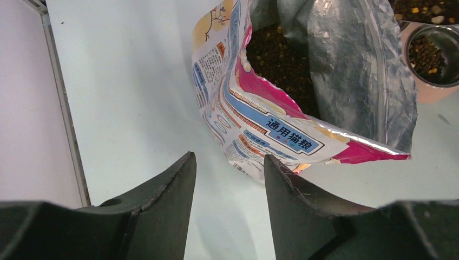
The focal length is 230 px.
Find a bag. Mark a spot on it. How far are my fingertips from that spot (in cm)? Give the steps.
Where the fingertips would meet: at (227, 158), depth: about 14.9 cm
Bag: at (260, 125), depth: about 23.2 cm
Ahead = object depth - fingertip depth = 23.2 - 14.9 = 8.3 cm
Right of the fingertips: about 3.2 cm
Down from the fingertips: about -2.2 cm
Distance = sqrt(ahead^2 + right^2 + down^2) = sqrt(8.3^2 + 3.2^2 + (-2.2)^2) = 9.2 cm
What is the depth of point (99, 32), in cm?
52.4
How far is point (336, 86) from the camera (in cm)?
28.1
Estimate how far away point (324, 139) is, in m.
0.212
